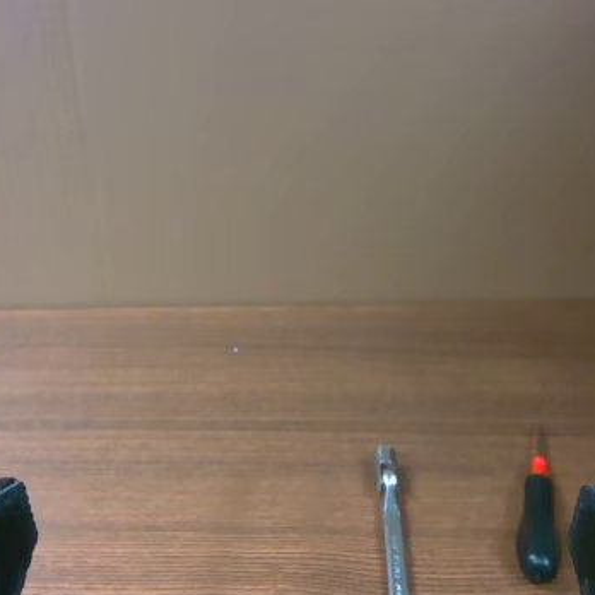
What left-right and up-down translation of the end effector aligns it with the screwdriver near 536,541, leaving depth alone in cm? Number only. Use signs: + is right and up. 12.9, -17.3
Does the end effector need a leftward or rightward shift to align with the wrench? right
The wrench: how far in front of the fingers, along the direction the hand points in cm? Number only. 22.7
